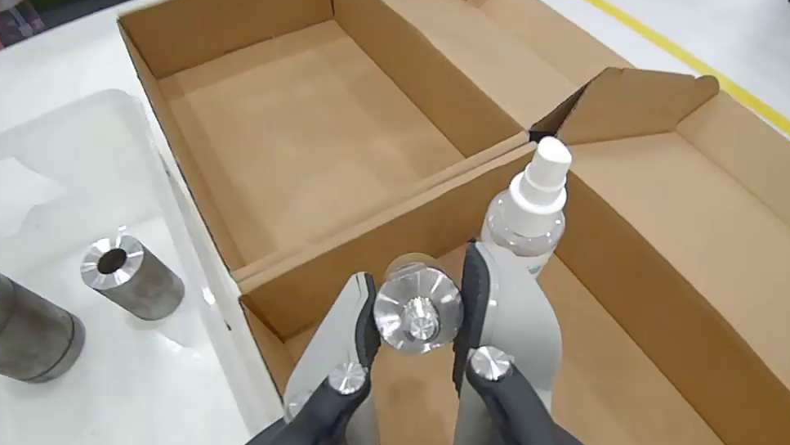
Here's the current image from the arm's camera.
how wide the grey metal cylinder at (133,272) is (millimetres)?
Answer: 38 mm.
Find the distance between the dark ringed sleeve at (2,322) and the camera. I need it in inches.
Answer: 8.1 in.
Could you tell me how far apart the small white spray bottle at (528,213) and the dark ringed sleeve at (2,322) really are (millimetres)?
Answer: 286 mm.
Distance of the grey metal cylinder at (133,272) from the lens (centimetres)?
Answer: 23.2 cm.
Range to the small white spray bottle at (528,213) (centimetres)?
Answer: 17.7 cm.
